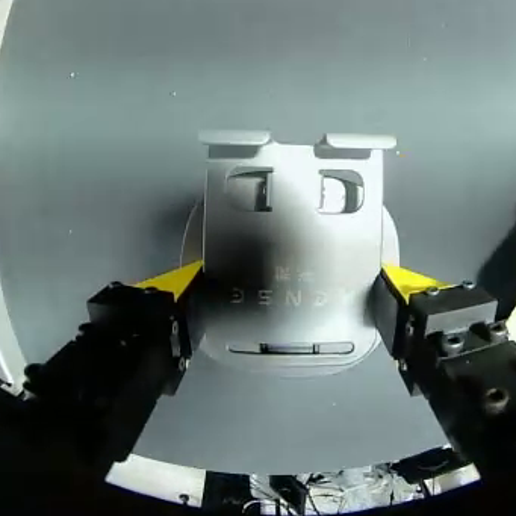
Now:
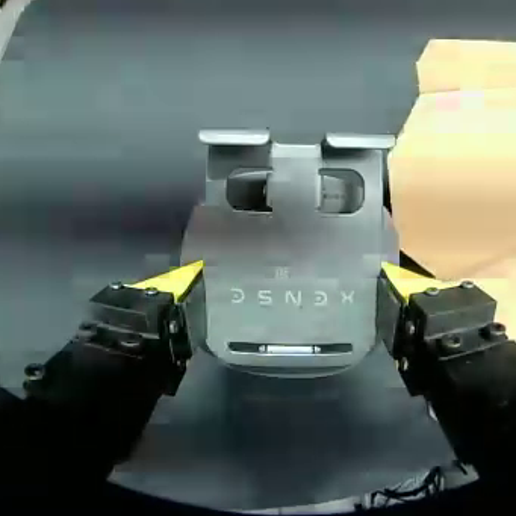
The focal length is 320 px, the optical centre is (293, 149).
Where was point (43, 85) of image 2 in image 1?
[95, 26]
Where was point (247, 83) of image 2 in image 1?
[409, 105]
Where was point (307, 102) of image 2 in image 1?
[464, 145]
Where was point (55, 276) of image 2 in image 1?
hidden
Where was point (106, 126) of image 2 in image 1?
[209, 120]
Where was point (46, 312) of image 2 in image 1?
hidden
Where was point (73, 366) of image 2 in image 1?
on the gripper
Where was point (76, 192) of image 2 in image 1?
[161, 207]
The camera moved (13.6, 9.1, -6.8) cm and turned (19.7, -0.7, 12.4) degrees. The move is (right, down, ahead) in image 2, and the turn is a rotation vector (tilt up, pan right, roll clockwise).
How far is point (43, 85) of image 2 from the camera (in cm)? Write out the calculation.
Match in image 1: (95, 26)
Lens distortion: too large to triangulate
Depth ≈ 29.7 cm
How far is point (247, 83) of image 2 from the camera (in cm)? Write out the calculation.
Match in image 1: (409, 105)
Lens distortion: too large to triangulate
Depth ≈ 30.2 cm
